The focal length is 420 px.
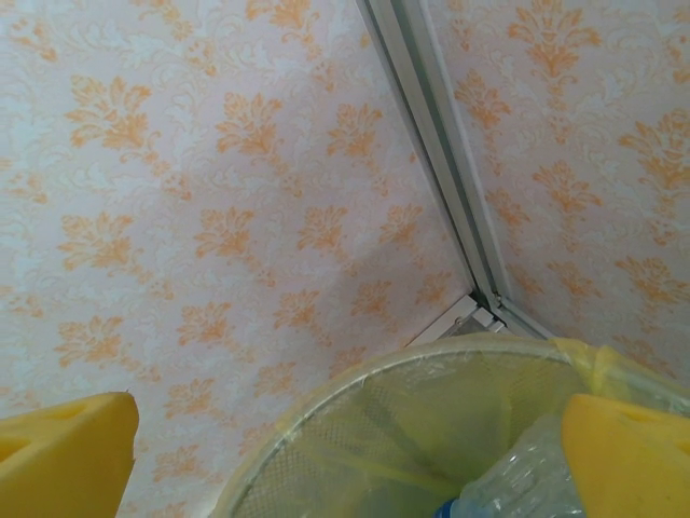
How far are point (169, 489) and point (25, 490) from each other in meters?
0.505

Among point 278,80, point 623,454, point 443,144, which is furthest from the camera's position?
point 443,144

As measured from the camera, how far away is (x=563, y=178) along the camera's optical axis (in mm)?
315

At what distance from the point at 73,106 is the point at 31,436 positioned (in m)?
0.262

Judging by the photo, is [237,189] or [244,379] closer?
[237,189]

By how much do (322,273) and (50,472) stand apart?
37.2 centimetres

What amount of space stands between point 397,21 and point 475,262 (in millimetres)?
298

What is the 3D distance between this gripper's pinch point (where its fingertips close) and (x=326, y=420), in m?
0.141

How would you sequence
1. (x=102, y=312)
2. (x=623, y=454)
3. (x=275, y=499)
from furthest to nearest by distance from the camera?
(x=102, y=312), (x=275, y=499), (x=623, y=454)

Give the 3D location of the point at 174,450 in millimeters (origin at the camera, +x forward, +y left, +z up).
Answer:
(456, 191, -212)

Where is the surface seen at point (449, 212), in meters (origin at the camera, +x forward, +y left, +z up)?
(0.458, -0.108, 0.047)

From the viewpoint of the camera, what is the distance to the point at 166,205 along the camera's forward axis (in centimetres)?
32.5

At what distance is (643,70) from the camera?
20.8cm

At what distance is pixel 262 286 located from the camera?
0.408 m

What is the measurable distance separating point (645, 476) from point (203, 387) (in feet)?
1.402

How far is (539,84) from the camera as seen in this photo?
270 mm

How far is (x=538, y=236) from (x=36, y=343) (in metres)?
0.443

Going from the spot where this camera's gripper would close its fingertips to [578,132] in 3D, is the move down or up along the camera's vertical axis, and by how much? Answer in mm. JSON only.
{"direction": "up", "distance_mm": 115}

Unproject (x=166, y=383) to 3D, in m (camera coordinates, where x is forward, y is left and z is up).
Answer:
(0.408, 0.178, -0.125)

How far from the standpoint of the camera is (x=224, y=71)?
0.978 feet

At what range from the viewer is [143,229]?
325 millimetres

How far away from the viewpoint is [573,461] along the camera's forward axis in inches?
3.55

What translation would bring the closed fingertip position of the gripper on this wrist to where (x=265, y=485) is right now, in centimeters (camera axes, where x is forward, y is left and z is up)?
(12.2, 4.3, -8.3)

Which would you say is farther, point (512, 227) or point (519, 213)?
point (512, 227)

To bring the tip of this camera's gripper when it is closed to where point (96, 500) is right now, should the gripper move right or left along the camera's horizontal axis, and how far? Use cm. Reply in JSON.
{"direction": "left", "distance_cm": 4.8}

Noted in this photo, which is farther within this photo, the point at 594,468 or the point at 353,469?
the point at 353,469

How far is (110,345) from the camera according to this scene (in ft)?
1.179
